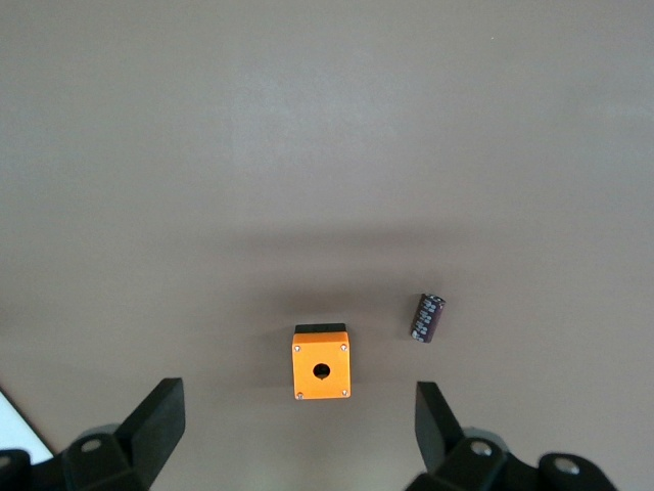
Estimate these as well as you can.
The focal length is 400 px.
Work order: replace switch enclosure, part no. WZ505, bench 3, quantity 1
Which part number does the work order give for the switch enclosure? WZ505
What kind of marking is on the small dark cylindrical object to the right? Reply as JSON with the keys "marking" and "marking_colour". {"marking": "printed characters", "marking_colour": "white"}
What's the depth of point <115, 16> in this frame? 47.2 cm
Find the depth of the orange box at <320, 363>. 51.7 cm
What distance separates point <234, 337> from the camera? 55.8 cm
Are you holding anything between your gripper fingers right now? No, nothing is held
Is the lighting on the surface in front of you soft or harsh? Soft and diffuse
